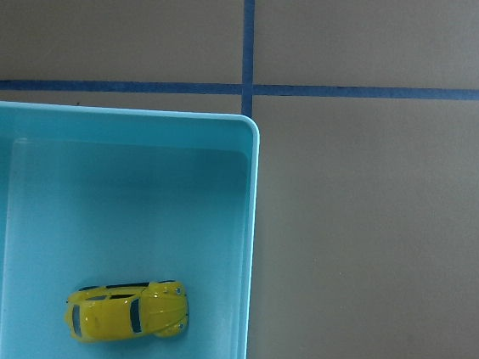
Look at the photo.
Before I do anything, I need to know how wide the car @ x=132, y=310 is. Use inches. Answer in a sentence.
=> The breadth of the car @ x=132, y=310 is about 1.9in.
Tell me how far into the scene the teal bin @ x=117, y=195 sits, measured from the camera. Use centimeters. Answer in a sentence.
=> From the viewpoint of this photo, the teal bin @ x=117, y=195 is 37.1cm away.
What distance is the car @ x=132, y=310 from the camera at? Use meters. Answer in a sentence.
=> The camera sees the car @ x=132, y=310 at a depth of 0.336m.
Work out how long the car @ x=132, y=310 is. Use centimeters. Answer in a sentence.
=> The longest visible dimension of the car @ x=132, y=310 is 10.6cm.
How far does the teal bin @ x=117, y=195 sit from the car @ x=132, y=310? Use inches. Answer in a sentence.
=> The estimated distance from the teal bin @ x=117, y=195 to the car @ x=132, y=310 is 4.3in.
